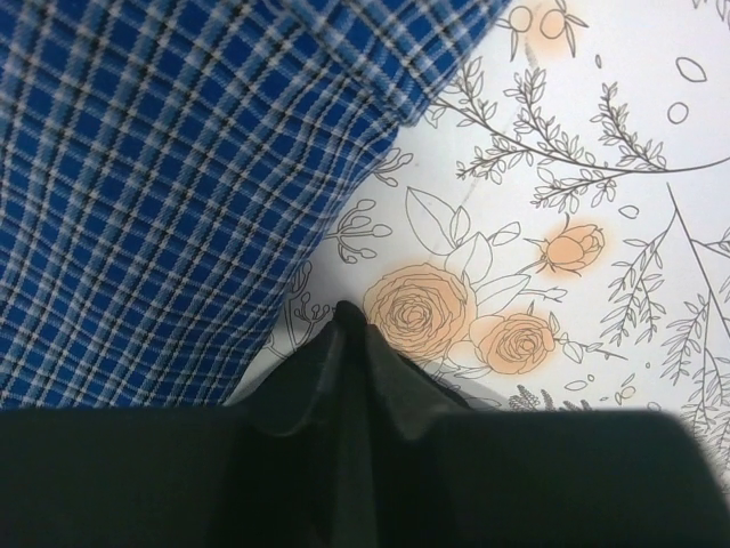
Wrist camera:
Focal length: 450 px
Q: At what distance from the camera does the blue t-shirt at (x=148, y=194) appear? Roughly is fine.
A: about 3 inches
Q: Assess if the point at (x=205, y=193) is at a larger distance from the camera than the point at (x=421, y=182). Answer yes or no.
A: no
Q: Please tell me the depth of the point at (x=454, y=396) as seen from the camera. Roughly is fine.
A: about 7 inches
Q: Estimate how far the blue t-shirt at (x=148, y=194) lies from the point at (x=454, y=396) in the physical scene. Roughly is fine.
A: about 5 inches
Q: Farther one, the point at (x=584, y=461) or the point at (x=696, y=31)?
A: the point at (x=696, y=31)
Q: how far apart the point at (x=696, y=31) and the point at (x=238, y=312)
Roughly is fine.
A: about 6 inches
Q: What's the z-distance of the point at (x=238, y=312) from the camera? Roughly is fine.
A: about 4 inches
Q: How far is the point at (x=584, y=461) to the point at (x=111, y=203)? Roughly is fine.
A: about 3 inches
